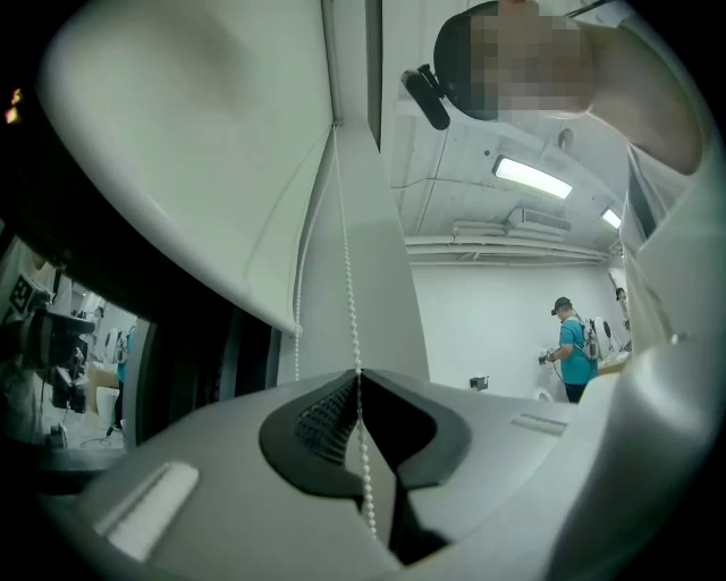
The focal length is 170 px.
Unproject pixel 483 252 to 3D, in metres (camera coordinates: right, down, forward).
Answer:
(1.626, -0.481, 1.963)

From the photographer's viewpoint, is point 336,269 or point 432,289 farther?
point 432,289

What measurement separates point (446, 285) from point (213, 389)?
235.7cm

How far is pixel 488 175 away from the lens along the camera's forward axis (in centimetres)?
135.0

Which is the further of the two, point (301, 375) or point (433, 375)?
point (433, 375)

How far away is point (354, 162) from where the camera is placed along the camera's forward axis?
0.515 metres

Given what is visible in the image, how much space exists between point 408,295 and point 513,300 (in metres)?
2.704

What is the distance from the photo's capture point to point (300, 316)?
0.275 metres

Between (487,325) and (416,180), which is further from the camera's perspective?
(487,325)

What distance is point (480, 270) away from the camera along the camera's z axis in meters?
2.198

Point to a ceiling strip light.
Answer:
(534,177)

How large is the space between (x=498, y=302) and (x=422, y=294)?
1.130 metres

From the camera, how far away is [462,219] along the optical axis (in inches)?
76.09

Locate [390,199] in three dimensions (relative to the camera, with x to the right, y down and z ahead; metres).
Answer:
(0.076, -0.230, 0.407)

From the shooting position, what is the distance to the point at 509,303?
1.961m

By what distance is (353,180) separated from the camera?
45.7 centimetres

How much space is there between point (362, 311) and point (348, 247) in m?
0.137

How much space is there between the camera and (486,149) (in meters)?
1.112
